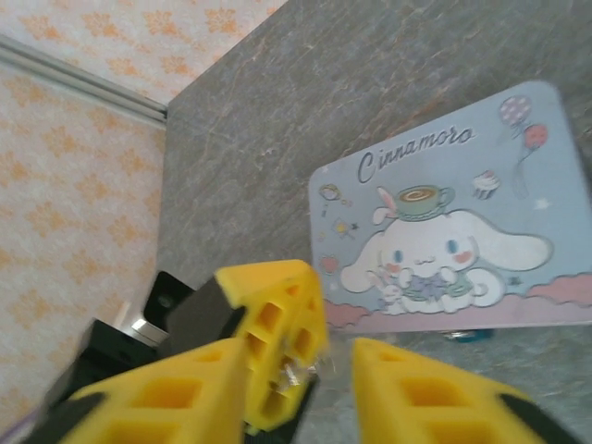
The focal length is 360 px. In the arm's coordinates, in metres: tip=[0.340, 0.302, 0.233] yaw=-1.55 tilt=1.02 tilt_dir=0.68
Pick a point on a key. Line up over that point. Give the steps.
Key: at (294, 374)
Where the gripper would land: (527, 334)
Gap right in the image ~ -0.036 m
Gap up in the image ~ -0.010 m
Image right, in the arm's axes = (cos(yaw), sin(yaw)) = (cos(-1.55), sin(-1.55)) = (0.021, -1.000)
Image up, in the arm's axes = (-sin(yaw), cos(yaw)) = (1.000, 0.021)
Move = gap right * image right + gap up * image up = -0.036 * (0.021, -1.000) + (-0.010) * (1.000, 0.021) = (-0.011, 0.036) m
New position = tip + move = (0.340, 0.302) + (-0.011, 0.036) = (0.329, 0.338) m
Length of the move = sqrt((-0.011)**2 + 0.036**2) = 0.038 m
Lined up to begin with (within 0.02 m)? 0.038 >= 0.02, so no
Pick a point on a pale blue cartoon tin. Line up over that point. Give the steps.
Pale blue cartoon tin: at (444, 231)
Where the gripper would land: (527, 334)
Gap right in the image ~ -0.016 m
Gap up in the image ~ 0.060 m
Image right, in the arm's axes = (cos(yaw), sin(yaw)) = (cos(-1.55), sin(-1.55)) = (0.021, -1.000)
Image up, in the arm's axes = (-sin(yaw), cos(yaw)) = (1.000, 0.021)
Move = gap right * image right + gap up * image up = -0.016 * (0.021, -1.000) + 0.060 * (1.000, 0.021) = (0.060, 0.017) m
New position = tip + move = (0.340, 0.302) + (0.060, 0.017) = (0.400, 0.319) m
Length of the move = sqrt(0.060**2 + 0.017**2) = 0.062 m
Lined up to begin with (within 0.02 m)? 0.062 >= 0.02, so no
